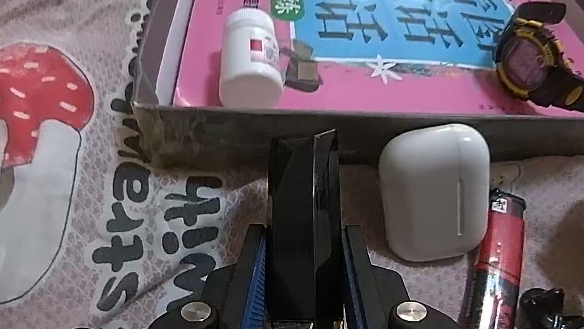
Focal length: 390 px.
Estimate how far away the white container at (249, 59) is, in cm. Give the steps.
Real size ~ 2.4 cm
Opposite edges: (221, 58), (278, 58)
Size in pixels = 278 - 221 = 57 px
Distance = focal length * real size / size in pixels = 390 * 2.4 / 57 = 16.4 cm
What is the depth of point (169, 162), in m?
0.157
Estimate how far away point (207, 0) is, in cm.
21.7
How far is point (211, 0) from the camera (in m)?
0.218
